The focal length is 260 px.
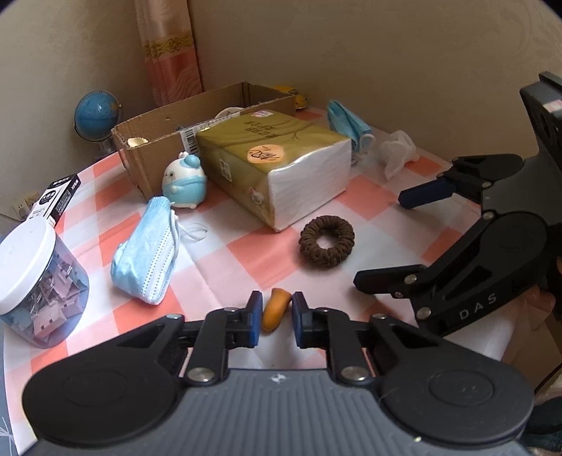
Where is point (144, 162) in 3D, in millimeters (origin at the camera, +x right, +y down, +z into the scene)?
(-136, -75, 237)

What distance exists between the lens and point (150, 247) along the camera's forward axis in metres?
0.181

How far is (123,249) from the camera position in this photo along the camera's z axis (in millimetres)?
175

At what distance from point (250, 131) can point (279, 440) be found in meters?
0.240

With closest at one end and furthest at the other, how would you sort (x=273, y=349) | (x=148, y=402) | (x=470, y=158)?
(x=148, y=402)
(x=273, y=349)
(x=470, y=158)

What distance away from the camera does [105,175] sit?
0.344 metres

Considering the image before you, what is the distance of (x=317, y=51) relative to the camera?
0.385 metres

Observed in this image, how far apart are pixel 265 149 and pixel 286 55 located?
0.387 meters

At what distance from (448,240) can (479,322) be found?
8.1 centimetres

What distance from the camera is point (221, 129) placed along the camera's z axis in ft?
0.808

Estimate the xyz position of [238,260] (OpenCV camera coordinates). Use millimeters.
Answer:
(-31, 19, 203)

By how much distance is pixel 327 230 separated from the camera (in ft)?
0.688

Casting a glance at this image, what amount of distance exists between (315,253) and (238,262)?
0.060 metres

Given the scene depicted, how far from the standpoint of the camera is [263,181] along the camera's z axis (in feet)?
0.619

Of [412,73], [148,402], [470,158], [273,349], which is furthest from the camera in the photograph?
[412,73]

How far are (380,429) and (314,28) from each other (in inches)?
20.35

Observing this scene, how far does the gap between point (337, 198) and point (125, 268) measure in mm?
198

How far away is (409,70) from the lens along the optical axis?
27.9cm

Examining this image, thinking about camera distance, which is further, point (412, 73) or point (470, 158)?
point (412, 73)

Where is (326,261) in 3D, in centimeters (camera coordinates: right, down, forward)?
(3.5, 1.9, 18.4)

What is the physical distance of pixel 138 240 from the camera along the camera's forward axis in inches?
7.12

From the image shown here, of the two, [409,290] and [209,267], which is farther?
[209,267]

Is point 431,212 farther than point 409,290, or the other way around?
point 431,212
